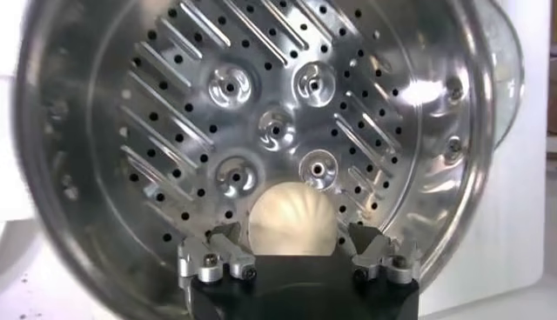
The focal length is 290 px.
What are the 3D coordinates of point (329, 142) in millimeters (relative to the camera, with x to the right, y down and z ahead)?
(43, -19, 260)

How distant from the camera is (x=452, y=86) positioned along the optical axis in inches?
9.21

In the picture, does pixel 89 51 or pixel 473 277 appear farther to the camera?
pixel 473 277

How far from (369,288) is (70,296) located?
1.276 feet

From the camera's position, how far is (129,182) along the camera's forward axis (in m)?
0.218

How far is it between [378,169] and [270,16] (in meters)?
0.166

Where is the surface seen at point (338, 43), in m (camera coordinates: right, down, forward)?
(0.050, -0.105, 0.250)

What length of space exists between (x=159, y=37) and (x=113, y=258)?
158mm

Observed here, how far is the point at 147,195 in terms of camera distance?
0.738ft

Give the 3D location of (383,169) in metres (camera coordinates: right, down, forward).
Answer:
(0.097, 0.005, 0.275)

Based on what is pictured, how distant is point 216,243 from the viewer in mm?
168

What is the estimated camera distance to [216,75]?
228 millimetres

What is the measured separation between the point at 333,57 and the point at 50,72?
200mm

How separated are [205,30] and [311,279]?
193 mm

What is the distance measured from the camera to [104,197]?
0.199 metres

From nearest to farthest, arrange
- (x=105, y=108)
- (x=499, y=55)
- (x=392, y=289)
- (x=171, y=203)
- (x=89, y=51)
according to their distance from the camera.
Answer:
(x=392, y=289) < (x=89, y=51) < (x=105, y=108) < (x=171, y=203) < (x=499, y=55)

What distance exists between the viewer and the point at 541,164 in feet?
1.728

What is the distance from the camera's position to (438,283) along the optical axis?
49.2 centimetres

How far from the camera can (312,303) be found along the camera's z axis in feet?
0.421

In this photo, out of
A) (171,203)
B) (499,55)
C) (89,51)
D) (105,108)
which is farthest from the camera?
(499,55)

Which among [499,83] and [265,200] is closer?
[265,200]

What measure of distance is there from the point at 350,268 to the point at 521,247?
1.869 feet
